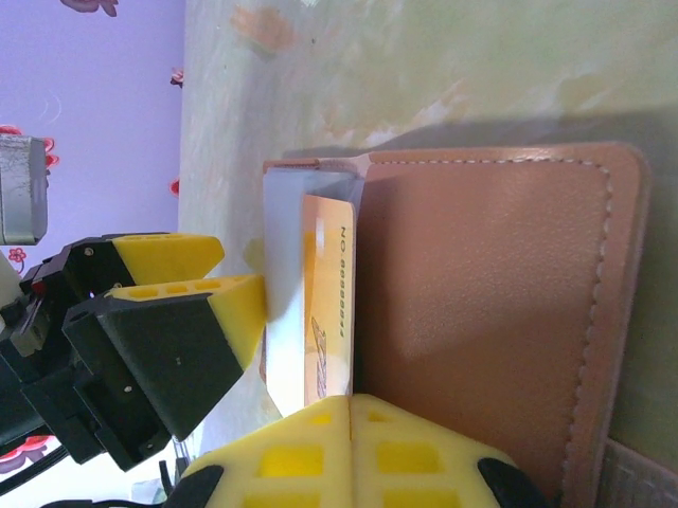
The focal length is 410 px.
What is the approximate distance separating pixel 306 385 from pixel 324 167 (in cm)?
7.2

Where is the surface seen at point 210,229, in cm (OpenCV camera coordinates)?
(-11.3, -2.2, 35.5)

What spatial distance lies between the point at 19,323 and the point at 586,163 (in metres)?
0.19

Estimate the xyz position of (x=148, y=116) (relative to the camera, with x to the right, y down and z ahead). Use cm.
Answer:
(-30.3, -21.6, 64.2)

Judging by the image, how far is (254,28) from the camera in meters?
0.25

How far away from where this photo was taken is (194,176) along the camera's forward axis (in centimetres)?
44.9

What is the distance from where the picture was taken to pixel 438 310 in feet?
0.29

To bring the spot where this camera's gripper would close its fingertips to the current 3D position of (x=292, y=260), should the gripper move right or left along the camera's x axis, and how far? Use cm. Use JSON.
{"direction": "left", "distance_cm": 1.9}

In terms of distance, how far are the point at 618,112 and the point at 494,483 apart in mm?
57

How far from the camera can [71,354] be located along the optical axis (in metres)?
0.16

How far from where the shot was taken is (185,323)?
0.15 meters

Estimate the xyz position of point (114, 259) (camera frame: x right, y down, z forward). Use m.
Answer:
(-0.133, 0.003, 0.240)

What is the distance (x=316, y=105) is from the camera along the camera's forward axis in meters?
0.16

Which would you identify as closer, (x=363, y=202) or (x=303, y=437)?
(x=303, y=437)

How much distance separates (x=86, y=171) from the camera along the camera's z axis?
0.61m

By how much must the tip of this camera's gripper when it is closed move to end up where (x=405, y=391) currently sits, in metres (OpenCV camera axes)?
(0.013, -0.004, 0.004)

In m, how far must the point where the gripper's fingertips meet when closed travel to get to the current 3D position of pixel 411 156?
0.06

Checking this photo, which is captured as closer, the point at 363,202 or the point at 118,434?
the point at 363,202

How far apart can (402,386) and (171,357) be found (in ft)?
0.30

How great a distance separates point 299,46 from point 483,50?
0.12m

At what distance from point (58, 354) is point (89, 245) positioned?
0.297ft

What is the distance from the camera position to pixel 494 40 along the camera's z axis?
82 mm

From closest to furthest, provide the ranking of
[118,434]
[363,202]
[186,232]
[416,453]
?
1. [416,453]
2. [363,202]
3. [118,434]
4. [186,232]

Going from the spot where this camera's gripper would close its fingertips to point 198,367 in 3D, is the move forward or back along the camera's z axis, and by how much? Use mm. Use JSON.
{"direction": "forward", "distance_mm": 61}

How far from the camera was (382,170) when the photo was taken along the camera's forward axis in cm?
10.6

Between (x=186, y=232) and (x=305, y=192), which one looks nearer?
(x=305, y=192)

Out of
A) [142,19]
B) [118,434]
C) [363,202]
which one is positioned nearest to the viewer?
[363,202]
